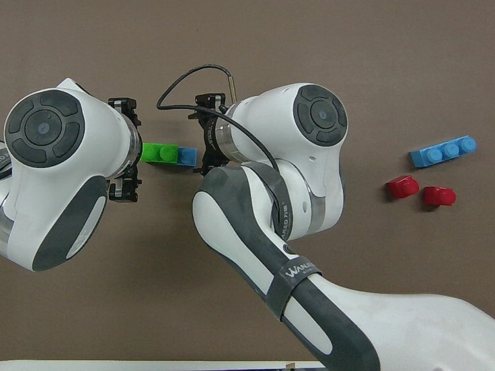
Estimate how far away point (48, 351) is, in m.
0.812
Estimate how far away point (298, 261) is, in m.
0.425
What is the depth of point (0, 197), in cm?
41.9
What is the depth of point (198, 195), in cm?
50.8
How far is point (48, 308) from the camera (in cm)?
81.7
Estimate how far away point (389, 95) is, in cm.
86.6
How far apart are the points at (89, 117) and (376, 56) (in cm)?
65.7
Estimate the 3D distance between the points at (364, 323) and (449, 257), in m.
0.567
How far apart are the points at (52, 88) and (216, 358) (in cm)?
62.0
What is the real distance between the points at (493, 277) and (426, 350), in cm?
60.1
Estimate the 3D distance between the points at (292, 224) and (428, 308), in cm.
15.4
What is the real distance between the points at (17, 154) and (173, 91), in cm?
50.7
